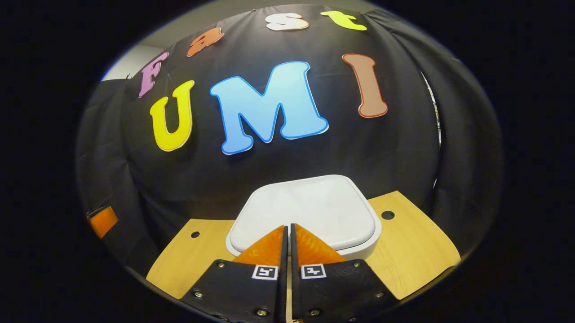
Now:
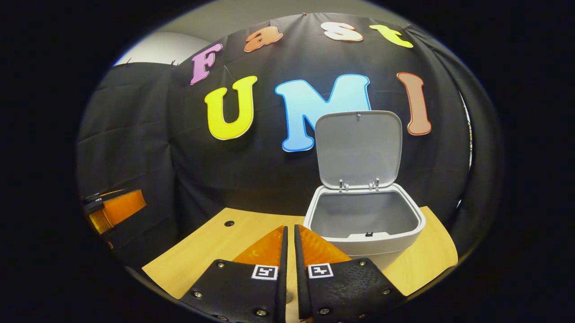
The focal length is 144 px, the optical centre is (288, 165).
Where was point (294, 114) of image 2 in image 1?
[229, 113]
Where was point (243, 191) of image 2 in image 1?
[199, 201]
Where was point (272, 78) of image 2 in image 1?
[209, 80]
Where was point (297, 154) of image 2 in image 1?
[240, 156]
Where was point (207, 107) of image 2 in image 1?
[152, 119]
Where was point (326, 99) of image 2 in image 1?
[261, 93]
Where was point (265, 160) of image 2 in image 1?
[210, 166]
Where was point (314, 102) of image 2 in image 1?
[249, 97]
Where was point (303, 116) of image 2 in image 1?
[239, 115]
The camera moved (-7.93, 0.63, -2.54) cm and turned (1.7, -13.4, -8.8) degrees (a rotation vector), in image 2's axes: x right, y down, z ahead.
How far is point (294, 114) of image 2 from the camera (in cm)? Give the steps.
In image 1: (229, 113)
Lens distortion: too large to triangulate
Estimated depth: about 47.8 cm
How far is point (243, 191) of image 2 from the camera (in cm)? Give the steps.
In image 1: (199, 201)
Lens distortion: too large to triangulate
Estimated depth: about 66.5 cm
